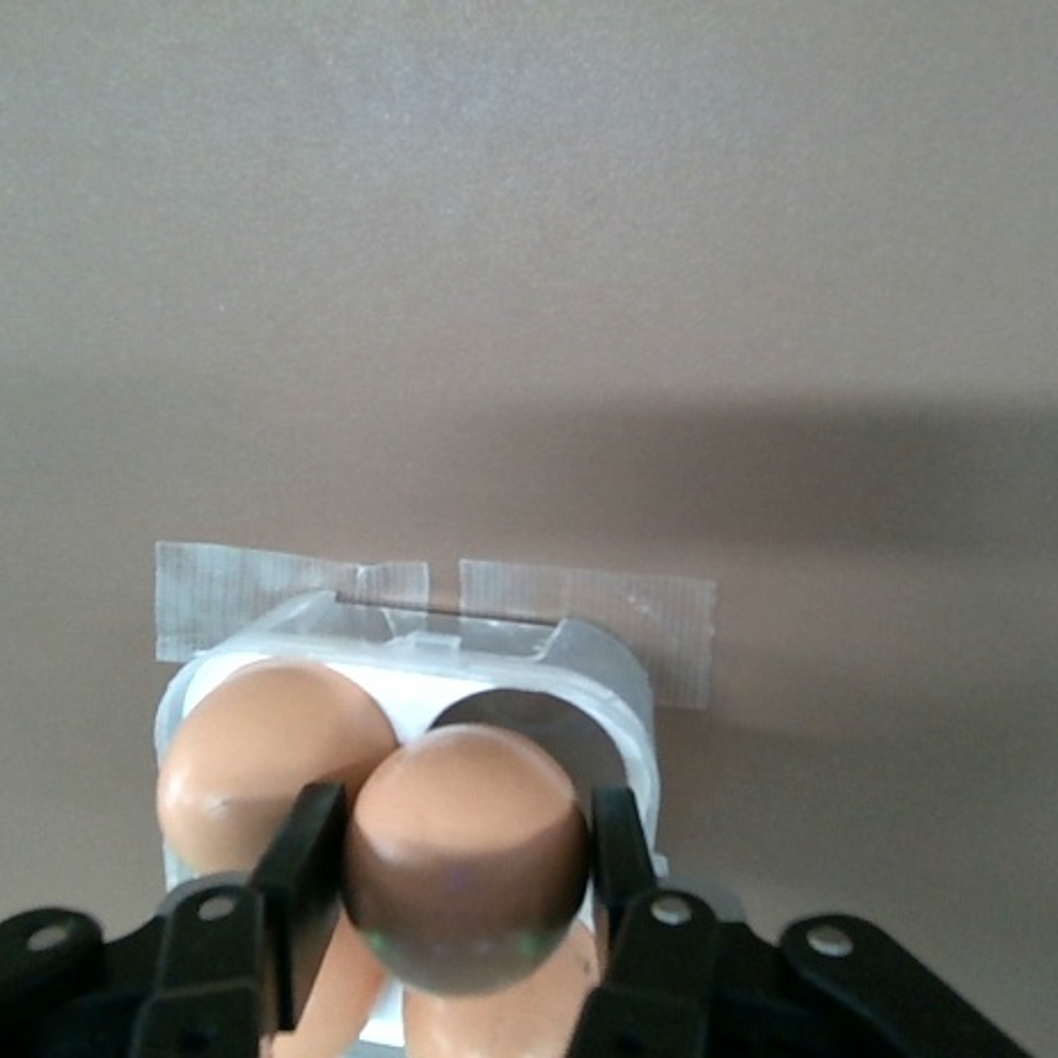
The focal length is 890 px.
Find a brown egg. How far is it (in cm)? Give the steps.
Pixel: (466, 839)
Edge pixels: (466, 724), (466, 992)
Apparent size = 992 - 724 = 268 px
Real size: about 4.2 cm
Depth = focal length * real size / apparent size = 890 * 4.2 / 268 = 13.9 cm
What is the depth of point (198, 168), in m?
0.189
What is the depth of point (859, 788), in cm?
19.8
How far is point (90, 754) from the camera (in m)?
0.229
